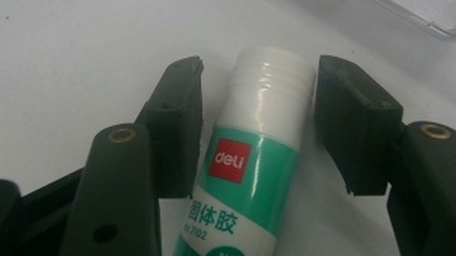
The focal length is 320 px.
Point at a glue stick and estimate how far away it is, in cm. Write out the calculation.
Pixel: (257, 144)
Endpoints: (207, 148), (293, 170)
Span in pixels = sqrt((293 - 207)**2 + (170 - 148)**2) = 89 px
Real span ~ 2.4 cm
Depth = focal length * real span / span in pixels = 320 * 2.4 / 89 = 8.6 cm
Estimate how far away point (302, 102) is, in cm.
9.1
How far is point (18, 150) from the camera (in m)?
0.107
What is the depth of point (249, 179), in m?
0.078
